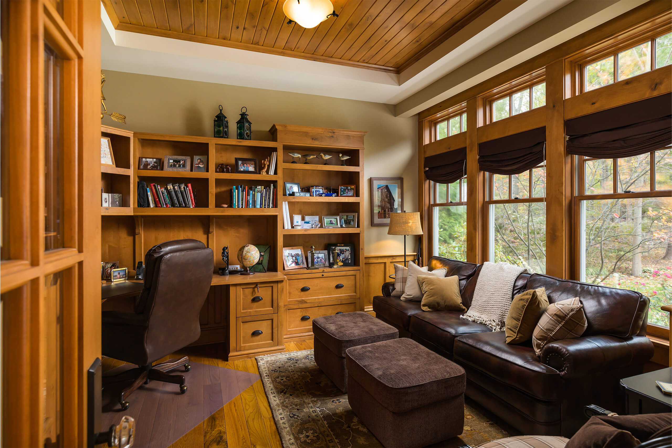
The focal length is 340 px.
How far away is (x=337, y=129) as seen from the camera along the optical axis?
404cm

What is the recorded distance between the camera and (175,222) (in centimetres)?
366

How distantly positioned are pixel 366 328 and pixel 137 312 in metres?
1.69

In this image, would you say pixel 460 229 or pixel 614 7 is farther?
pixel 460 229

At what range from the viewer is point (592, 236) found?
2.75m

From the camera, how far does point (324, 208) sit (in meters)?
4.35

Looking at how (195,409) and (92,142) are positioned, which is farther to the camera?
(195,409)

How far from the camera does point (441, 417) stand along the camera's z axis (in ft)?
6.44

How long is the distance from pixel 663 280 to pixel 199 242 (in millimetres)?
3335

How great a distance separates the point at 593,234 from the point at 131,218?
4212mm

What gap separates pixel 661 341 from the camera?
230 cm

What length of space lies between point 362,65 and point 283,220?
196 centimetres

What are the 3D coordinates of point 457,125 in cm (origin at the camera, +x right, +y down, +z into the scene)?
(150, -121, 419)

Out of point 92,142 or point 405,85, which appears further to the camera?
point 405,85

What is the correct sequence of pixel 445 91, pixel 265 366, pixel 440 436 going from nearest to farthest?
pixel 440 436 → pixel 265 366 → pixel 445 91

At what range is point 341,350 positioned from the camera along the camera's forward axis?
2.57 m

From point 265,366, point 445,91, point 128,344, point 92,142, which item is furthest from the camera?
point 445,91

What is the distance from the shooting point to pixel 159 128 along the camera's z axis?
3641 mm

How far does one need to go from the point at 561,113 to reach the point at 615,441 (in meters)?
2.66

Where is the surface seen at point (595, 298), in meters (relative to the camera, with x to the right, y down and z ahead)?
(1.72, 0.49, 2.27)

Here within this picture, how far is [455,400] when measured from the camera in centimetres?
201

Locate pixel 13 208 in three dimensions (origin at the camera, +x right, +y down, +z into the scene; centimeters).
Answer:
(-39, -2, 41)

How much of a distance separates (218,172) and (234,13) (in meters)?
1.52
